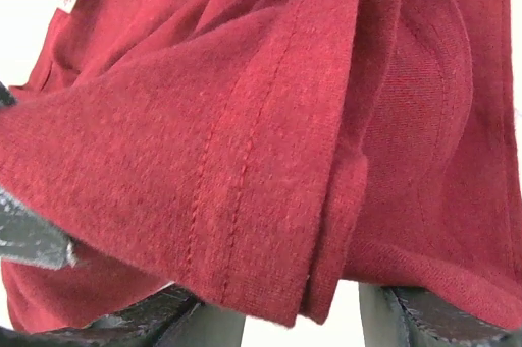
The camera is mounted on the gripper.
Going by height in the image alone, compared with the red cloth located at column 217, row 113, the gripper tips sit lower.
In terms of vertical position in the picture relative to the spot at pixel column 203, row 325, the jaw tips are further up.
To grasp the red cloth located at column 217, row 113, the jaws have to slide left.
